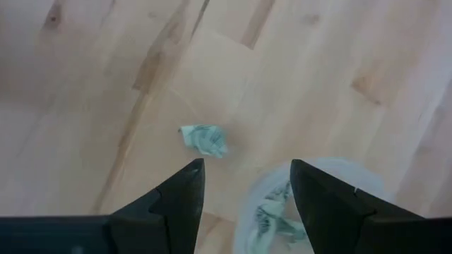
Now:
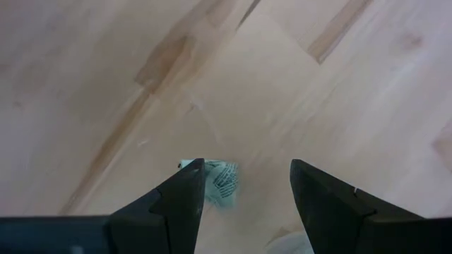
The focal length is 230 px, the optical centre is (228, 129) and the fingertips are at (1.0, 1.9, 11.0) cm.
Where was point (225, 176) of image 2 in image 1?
[217, 133]
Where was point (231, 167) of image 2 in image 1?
[219, 128]
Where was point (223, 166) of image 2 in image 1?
[215, 128]
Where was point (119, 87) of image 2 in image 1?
[124, 94]
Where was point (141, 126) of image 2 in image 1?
[144, 117]
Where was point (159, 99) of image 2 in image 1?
[152, 97]
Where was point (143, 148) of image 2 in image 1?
[149, 131]
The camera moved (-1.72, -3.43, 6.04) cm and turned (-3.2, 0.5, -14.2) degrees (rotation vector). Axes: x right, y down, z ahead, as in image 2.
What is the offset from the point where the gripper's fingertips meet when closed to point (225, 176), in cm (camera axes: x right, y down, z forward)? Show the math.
In image 1: (217, 133)
Lens distortion: small
With the camera's turn undone = (217, 133) rotated by (3.2, -0.5, 14.2) degrees = (216, 117)
Parallax in y = 117 - 176 = -59 px
Pixels from centre = 117 - 129 = -12 px
Depth = (focal length × move down - pixels from centre × move ahead) / parallax = (230 × (-3.43) - (-12) × 6.04) / (-59) = (-788.9 - (-72.48)) / (-59) = -716.42 / (-59) = 12.1 cm
Right of the camera = (x - centre x) × depth / focal length = (225 - 228) × 12.1 / 230 = -0.2 cm
Down from the camera = (y - centre y) × depth / focal length = (176 - 129) × 12.1 / 230 = 2.5 cm
From the fingertips = (right, down, depth) - fingertips = (-0.2, 2.5, 12.1) - (1.0, 1.9, 11.0) = (-1.2, 0.6, 1.1) cm
Is that point where the fingertips would close? maybe
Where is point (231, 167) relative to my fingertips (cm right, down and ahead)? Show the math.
In image 1: (219, 128)
Lens distortion: small
With the camera's turn undone = (219, 128) rotated by (3.2, -0.5, 14.2) degrees = (219, 113)
Parallax in y = 113 - 167 = -54 px
Pixels from centre = 113 - 129 = -16 px
Depth = (focal length × move down - pixels from centre × move ahead) / parallax = (230 × (-3.43) - (-16) × 6.04) / (-54) = (-788.9 - (-96.64)) / (-54) = -692.26 / (-54) = 12.8 cm
Right of the camera = (x - centre x) × depth / focal length = (231 - 228) × 12.8 / 230 = 0.2 cm
Down from the camera = (y - centre y) × depth / focal length = (167 - 129) × 12.8 / 230 = 2.1 cm
From the fingertips = (right, down, depth) - fingertips = (0.2, 2.1, 12.8) - (1.0, 1.9, 11.0) = (-0.8, 0.2, 1.8) cm
Is that point where the fingertips would close? no
